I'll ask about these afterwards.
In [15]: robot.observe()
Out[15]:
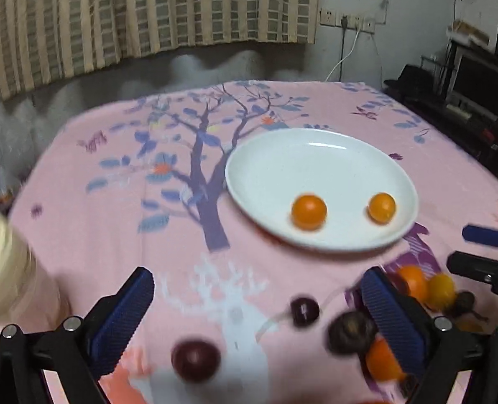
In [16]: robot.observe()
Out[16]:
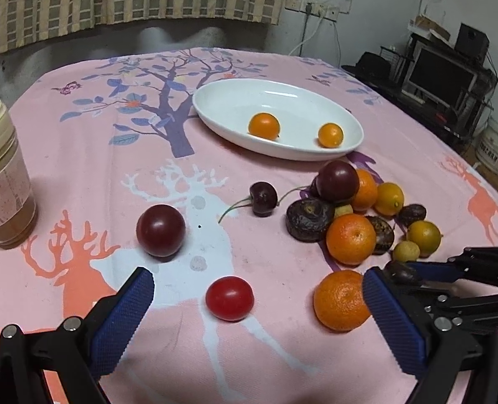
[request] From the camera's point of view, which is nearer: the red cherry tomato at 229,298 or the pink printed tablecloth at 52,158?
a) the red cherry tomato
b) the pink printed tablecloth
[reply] a
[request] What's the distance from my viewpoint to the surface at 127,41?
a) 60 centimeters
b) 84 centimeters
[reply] b
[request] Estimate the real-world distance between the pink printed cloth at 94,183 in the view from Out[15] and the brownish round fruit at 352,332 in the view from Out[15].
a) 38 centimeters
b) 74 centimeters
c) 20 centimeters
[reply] a
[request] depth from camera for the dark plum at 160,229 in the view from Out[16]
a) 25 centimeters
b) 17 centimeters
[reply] b
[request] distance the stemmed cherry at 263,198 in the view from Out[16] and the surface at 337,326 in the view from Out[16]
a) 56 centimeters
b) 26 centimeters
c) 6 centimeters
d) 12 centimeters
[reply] d
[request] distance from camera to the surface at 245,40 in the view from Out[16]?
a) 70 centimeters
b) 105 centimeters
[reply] b
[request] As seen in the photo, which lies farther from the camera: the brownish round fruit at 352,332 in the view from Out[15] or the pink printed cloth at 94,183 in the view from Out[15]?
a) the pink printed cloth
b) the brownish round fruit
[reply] a
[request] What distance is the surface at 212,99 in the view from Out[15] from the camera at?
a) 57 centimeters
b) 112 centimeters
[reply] a
